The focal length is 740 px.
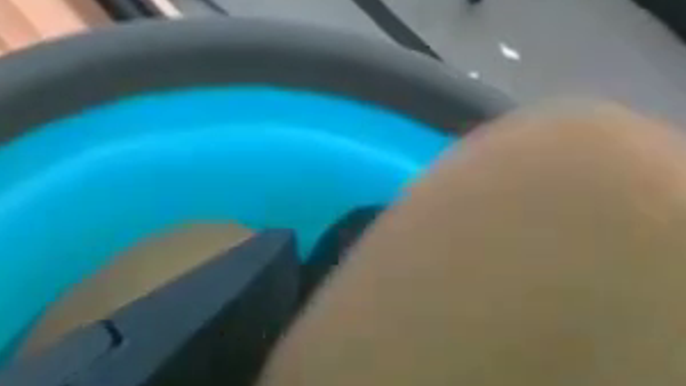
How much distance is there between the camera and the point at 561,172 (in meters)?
0.080

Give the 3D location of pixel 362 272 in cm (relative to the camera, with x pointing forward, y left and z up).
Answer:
(8.4, -0.3, -0.9)

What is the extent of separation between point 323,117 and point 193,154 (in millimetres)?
35

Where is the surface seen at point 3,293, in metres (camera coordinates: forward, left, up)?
(0.174, 0.073, -0.021)

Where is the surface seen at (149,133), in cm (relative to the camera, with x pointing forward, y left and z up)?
(18.8, 4.6, 1.5)

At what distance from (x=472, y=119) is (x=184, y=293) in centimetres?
12.7

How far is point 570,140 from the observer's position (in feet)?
0.271

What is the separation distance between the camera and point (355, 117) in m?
0.202

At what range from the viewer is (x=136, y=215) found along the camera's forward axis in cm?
19.6

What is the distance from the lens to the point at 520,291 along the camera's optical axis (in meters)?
0.075

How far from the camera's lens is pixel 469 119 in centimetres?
19.7

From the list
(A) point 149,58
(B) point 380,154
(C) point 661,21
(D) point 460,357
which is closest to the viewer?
(D) point 460,357

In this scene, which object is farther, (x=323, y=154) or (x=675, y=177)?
(x=323, y=154)

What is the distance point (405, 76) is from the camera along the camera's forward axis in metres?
0.195

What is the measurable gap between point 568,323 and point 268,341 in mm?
40

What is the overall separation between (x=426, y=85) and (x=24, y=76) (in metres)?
0.094

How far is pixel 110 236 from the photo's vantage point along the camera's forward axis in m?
0.193

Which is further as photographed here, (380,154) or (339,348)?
(380,154)

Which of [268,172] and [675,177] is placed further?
[268,172]

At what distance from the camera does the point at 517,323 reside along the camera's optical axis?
0.243 feet

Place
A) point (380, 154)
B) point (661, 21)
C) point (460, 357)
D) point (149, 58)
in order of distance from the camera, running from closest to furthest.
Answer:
point (460, 357) → point (149, 58) → point (380, 154) → point (661, 21)

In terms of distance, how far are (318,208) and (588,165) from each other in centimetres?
13.9

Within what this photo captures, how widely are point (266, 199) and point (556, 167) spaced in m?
0.138
